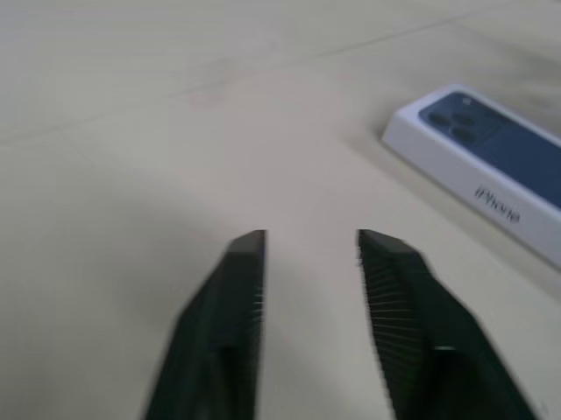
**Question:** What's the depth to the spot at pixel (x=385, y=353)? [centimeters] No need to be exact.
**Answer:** About 8 cm.

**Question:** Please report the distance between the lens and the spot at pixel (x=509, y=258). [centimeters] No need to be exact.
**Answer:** About 20 cm.

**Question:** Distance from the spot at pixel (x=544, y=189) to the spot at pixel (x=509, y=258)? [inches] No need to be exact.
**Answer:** About 2 in.

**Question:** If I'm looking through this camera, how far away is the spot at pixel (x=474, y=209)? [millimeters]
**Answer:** About 227 mm.

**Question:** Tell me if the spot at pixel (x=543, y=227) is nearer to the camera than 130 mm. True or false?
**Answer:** False.

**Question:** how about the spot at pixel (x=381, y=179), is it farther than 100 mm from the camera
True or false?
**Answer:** True.

